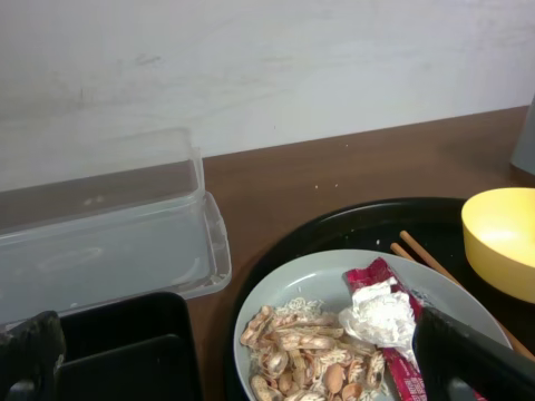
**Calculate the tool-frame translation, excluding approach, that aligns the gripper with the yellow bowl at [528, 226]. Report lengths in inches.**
right: 10.8, then down: 3.9

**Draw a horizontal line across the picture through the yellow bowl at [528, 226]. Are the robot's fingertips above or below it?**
below

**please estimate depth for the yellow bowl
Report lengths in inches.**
13.5

